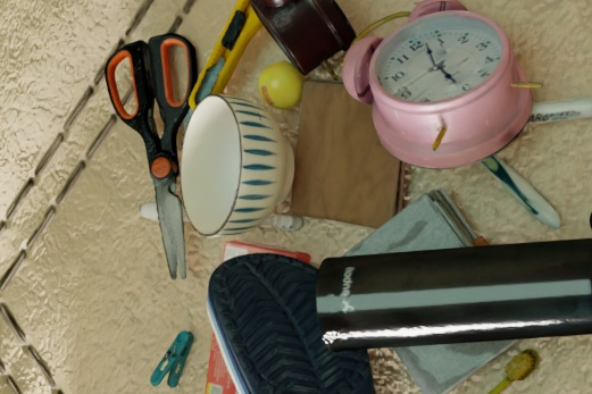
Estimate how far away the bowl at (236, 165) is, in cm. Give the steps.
Edge pixels: (226, 95), (226, 236)
Real size ~ 11.7 cm
Size in the image = 236 - 95 = 141 px
Focal length ~ 1040 px
Distance from the camera = focal length * real size / size in the image = 1040 * 11.7 / 141 = 86.3 cm
